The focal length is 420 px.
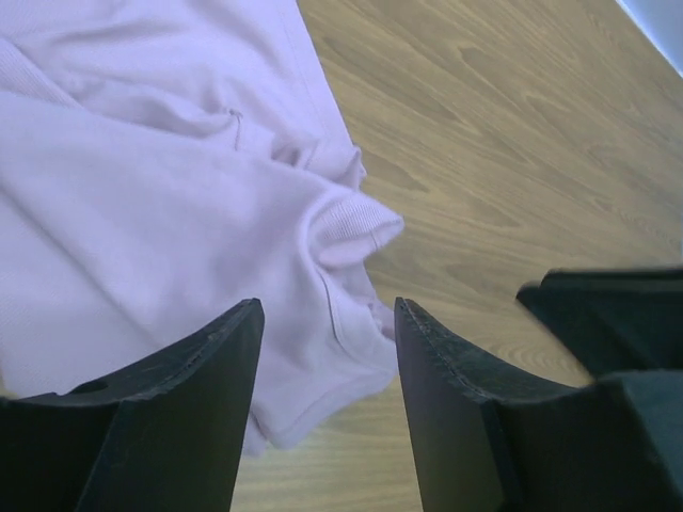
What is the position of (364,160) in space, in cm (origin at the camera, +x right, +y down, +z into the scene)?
(1.6, -8.1, 33.5)

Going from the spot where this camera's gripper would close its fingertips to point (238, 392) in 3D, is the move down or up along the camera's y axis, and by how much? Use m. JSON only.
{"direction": "down", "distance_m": 0.020}

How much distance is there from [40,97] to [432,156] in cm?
28.8

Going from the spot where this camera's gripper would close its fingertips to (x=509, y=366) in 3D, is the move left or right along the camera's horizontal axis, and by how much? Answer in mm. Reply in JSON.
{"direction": "right", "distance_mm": 40}

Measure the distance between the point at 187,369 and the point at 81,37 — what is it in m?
0.237

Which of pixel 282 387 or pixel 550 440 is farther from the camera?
pixel 282 387

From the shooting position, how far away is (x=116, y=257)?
0.228 meters

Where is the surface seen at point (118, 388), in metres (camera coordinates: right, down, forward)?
(-0.040, 0.022, 0.073)

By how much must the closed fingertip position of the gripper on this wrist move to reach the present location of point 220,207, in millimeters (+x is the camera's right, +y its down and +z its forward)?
(-61, -46, 76)

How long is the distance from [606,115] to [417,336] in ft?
1.980

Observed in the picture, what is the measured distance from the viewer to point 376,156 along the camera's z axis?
0.341 meters

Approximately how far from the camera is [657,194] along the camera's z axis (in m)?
0.639

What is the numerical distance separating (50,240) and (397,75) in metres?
0.286

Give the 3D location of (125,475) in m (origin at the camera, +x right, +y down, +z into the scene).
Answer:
(-0.032, 0.032, 0.061)

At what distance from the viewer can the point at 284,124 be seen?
295mm

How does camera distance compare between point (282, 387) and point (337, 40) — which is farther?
point (337, 40)

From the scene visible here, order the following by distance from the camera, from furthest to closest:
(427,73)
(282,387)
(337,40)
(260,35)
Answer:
(427,73) → (337,40) → (260,35) → (282,387)

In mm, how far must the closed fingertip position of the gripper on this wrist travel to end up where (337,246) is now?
90

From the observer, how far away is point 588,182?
525 millimetres

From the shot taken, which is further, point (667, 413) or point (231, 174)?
point (231, 174)

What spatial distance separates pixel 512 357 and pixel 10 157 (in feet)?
1.424

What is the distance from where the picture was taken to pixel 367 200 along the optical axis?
9.27 inches

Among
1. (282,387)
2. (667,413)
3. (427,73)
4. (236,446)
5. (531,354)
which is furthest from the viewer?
(531,354)

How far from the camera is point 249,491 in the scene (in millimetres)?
273

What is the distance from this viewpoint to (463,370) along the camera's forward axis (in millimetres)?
83

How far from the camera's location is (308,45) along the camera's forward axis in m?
0.307

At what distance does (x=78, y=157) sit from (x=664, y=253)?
0.768 m
